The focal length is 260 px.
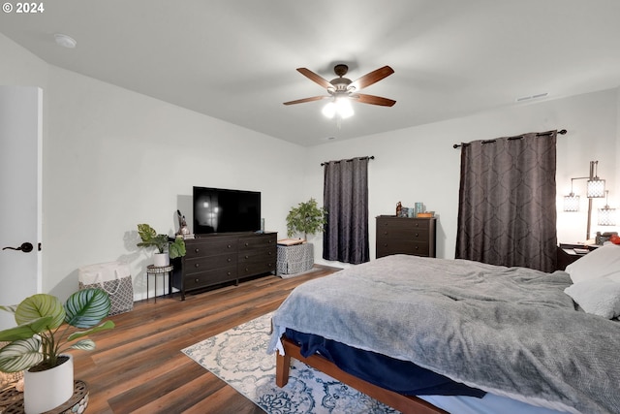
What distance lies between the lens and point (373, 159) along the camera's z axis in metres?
4.99

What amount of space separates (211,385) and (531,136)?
15.0 feet

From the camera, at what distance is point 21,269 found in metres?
1.68

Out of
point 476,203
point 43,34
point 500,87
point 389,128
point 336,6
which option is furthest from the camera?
point 389,128

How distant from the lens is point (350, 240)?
16.9 feet

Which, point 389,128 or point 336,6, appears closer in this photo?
point 336,6

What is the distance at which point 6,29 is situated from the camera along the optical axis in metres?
2.10

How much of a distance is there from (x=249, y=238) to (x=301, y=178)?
2.24 m

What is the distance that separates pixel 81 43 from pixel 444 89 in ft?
12.2

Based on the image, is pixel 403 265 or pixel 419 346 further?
pixel 403 265

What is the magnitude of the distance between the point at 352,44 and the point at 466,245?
3268 millimetres

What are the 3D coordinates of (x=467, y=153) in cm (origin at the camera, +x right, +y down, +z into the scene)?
(241, -82, 393)

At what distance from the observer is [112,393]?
1.68m

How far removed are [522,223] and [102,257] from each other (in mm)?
5393

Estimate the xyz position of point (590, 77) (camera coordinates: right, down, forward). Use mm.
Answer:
(3010, -1393, 2750)

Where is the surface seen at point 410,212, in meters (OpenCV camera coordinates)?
(1.70, 0.10, 4.35)

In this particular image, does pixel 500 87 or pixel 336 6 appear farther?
pixel 500 87

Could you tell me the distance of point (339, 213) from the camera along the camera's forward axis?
533 centimetres

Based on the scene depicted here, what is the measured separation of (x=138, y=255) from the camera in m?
3.36

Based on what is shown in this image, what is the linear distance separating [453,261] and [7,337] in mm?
3202

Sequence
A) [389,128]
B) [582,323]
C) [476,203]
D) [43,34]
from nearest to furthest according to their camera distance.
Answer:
[582,323] → [43,34] → [476,203] → [389,128]

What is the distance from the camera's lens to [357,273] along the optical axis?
2.17m

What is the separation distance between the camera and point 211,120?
4.15 m
